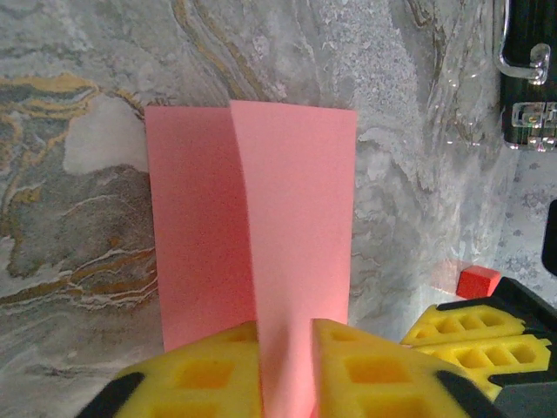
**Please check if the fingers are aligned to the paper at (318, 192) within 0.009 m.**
no

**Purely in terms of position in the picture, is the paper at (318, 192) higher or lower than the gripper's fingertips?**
higher

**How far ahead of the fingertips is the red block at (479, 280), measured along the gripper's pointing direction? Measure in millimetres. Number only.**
230

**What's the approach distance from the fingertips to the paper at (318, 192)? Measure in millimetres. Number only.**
56

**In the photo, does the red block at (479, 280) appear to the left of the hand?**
no

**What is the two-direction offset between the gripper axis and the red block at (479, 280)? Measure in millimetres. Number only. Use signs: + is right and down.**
(207, 155)

